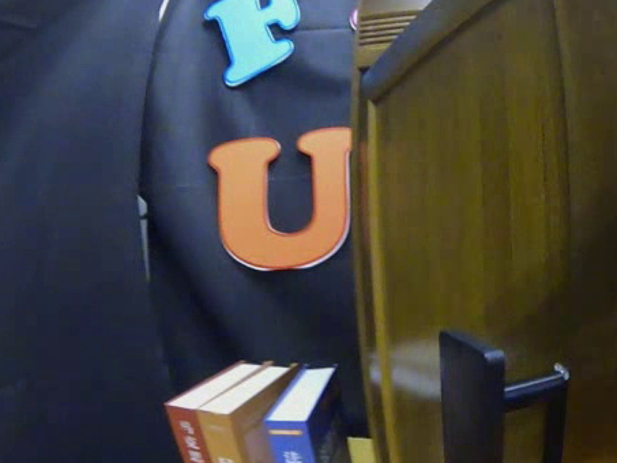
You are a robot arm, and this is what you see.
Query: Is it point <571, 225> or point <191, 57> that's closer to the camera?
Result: point <571, 225>
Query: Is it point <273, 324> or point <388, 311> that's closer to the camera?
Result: point <388, 311>
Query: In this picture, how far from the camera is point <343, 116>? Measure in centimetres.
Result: 76.5 cm
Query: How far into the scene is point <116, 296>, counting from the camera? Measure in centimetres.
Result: 74.6 cm
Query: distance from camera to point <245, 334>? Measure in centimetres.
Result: 81.4 cm
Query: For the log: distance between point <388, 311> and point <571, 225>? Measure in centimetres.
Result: 18.8 cm
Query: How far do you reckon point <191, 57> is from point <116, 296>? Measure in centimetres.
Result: 55.2 cm
